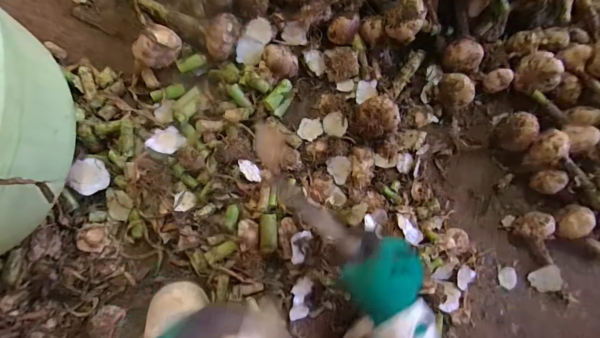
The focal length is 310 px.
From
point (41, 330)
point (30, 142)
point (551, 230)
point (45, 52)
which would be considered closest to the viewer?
point (30, 142)

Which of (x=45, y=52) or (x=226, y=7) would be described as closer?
(x=45, y=52)

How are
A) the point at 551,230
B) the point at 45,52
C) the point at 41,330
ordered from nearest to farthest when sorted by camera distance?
the point at 45,52 < the point at 41,330 < the point at 551,230

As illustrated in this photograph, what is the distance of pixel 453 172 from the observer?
0.52m

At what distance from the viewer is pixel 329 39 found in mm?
487

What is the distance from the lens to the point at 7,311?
1.351 ft

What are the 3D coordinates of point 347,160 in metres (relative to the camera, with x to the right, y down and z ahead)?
(0.074, -0.013, 0.480)

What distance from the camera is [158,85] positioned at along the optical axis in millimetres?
479

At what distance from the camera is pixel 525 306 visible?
50.3 cm

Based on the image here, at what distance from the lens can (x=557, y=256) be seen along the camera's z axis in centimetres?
54.5

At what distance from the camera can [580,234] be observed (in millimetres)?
475

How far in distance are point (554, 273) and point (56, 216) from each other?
2.476 ft

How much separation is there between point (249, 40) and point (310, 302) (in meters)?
0.40

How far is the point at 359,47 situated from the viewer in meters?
0.48

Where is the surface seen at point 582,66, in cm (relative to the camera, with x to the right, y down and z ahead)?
(44.7, -16.2, 49.0)

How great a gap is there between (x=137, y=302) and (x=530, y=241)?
24.31 inches

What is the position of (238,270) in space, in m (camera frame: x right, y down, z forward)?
(-0.088, 0.144, 0.440)

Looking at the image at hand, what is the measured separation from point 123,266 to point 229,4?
424 mm

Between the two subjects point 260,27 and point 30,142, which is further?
point 260,27

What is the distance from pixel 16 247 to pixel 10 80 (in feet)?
0.79

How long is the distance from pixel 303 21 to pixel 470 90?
27.7cm

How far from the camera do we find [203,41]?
1.520 feet

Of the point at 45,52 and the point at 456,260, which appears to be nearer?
the point at 45,52
